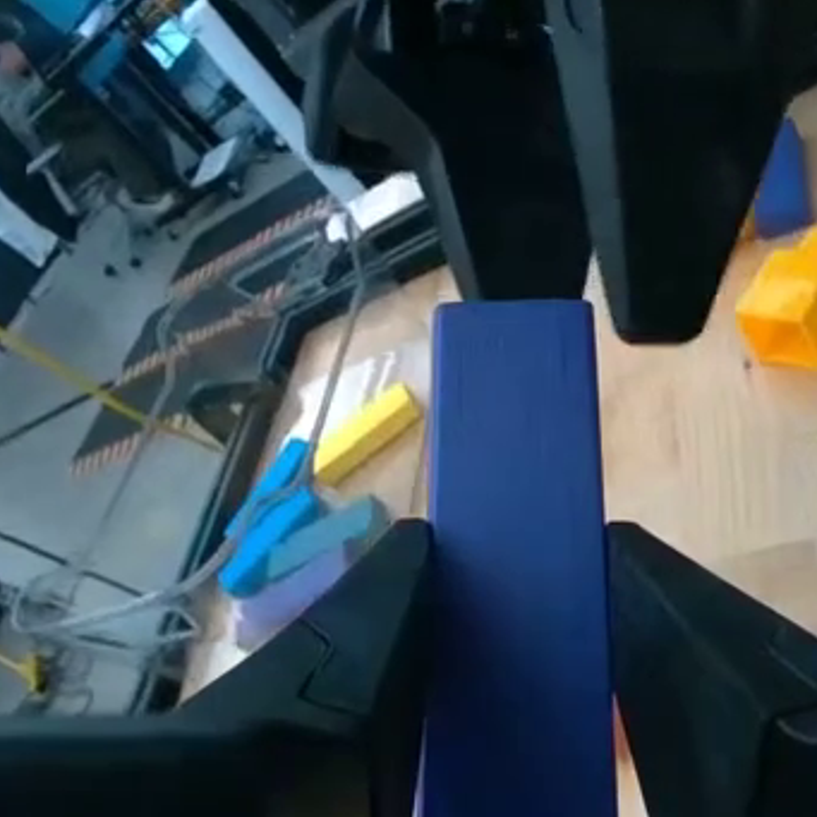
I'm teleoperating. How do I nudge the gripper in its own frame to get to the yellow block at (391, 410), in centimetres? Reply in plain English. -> In the end effector's own frame, reaching the yellow block at (391, 410) takes a move of 4.8 cm to the left, 9.0 cm down and 33.0 cm forward.
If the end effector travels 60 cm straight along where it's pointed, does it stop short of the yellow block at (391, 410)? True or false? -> false
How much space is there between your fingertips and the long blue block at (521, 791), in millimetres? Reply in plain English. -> The distance from the fingertips to the long blue block at (521, 791) is 31 mm.
